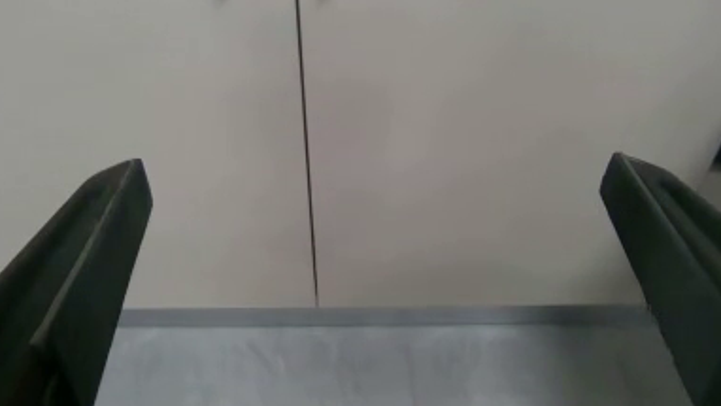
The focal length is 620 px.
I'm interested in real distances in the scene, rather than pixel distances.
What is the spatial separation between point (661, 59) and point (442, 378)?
1.705 feet

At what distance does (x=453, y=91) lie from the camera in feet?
1.93

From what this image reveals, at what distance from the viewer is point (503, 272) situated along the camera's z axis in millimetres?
783

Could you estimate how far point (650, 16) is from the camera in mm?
539

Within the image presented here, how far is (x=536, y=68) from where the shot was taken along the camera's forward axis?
1.879 feet

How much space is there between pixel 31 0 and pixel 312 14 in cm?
23.8

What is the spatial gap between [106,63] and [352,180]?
270 mm

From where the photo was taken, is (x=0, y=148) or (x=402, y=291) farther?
(x=402, y=291)

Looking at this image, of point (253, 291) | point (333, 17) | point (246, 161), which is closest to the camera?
point (333, 17)

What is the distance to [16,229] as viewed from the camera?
69.2 centimetres

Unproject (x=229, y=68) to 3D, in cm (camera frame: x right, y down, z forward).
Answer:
(-12.0, -12.3, 56.0)

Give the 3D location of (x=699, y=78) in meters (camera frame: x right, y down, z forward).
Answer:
(0.319, -0.117, 0.586)

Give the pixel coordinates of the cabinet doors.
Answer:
(299,46)

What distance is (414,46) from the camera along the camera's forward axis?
0.55 m

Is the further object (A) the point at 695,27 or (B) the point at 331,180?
(B) the point at 331,180

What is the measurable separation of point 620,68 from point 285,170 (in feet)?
1.11

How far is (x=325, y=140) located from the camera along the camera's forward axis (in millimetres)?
623

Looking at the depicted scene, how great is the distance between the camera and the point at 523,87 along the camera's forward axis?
587 millimetres
